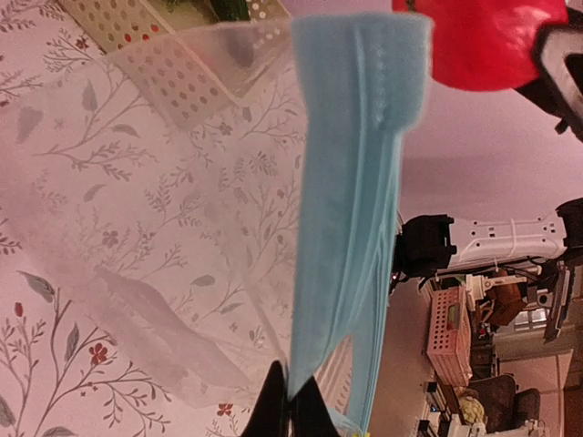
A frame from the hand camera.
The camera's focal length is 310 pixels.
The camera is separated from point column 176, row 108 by 26.4 cm.
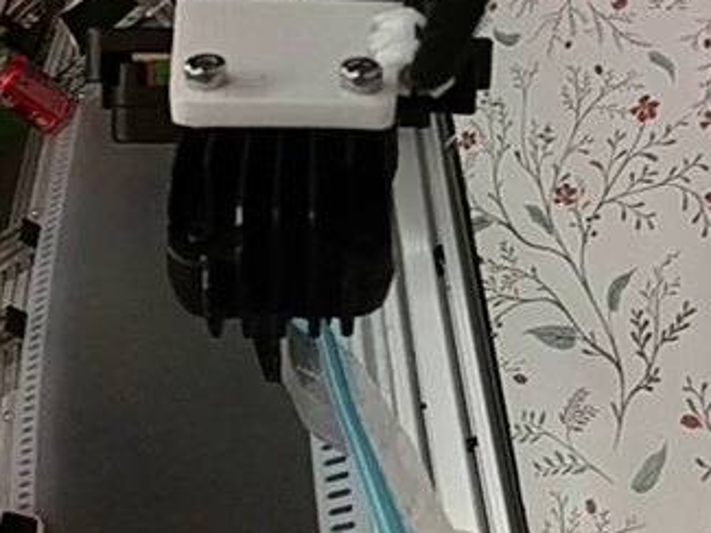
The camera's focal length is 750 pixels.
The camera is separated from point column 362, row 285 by 11.1 cm.
